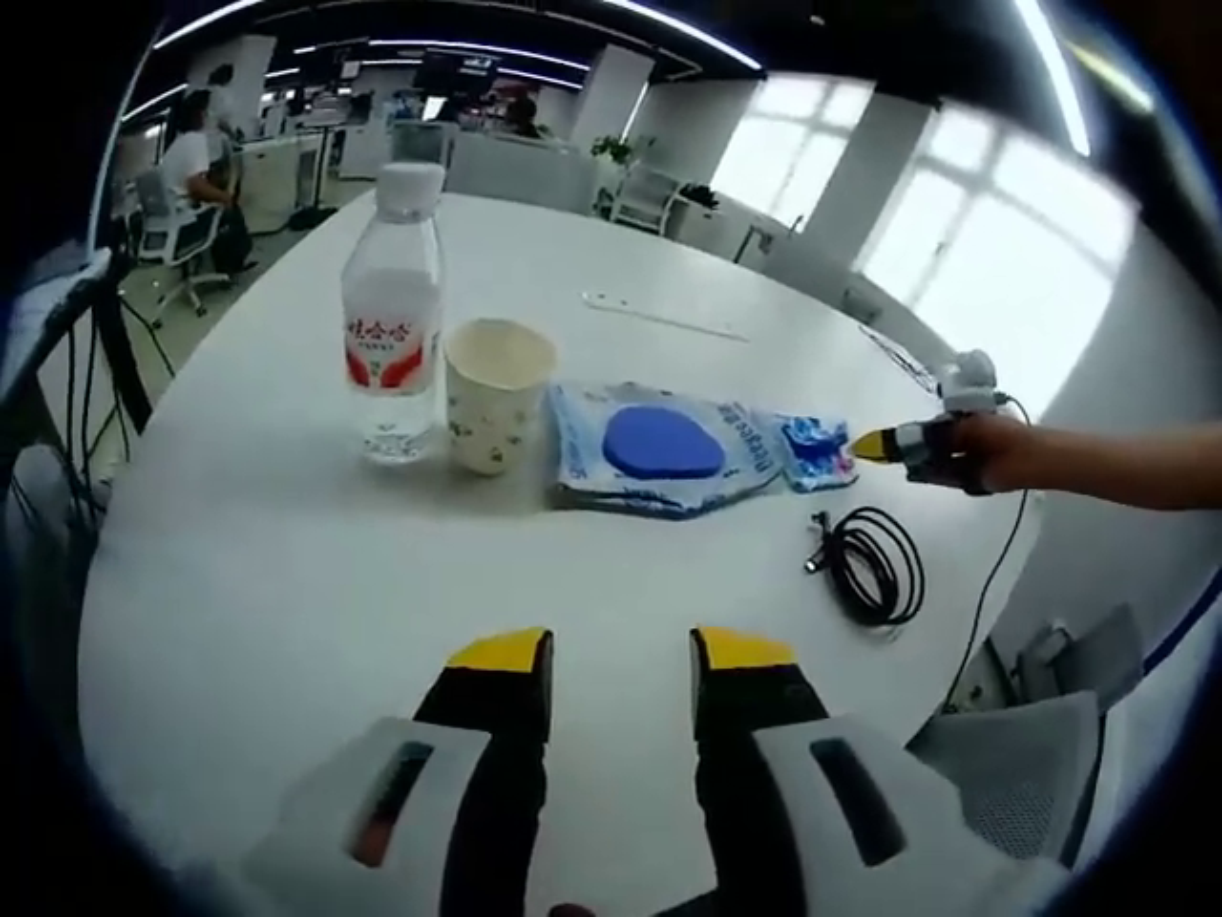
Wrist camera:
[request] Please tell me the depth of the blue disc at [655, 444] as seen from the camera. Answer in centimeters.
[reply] roughly 31 centimeters
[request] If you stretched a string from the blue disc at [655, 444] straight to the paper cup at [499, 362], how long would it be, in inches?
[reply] roughly 5 inches
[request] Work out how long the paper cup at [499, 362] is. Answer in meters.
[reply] roughly 0.10 meters
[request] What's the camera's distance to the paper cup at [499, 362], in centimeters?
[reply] roughly 23 centimeters
